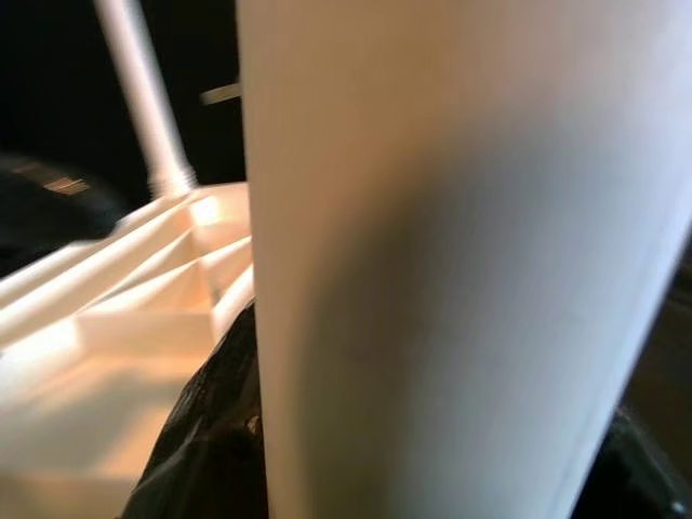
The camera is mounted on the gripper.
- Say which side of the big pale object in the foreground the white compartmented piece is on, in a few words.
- To its left
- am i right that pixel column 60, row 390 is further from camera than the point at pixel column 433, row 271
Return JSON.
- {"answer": true}
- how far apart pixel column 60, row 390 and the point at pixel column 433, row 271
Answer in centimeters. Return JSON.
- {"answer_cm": 25.7}
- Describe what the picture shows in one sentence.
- A large, smooth, pale column-like object fills much of the view up close, with a white compartmented plastic piece, a white pole and dark, shiny material behind it.
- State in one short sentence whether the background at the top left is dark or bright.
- The background at the top left is dark.
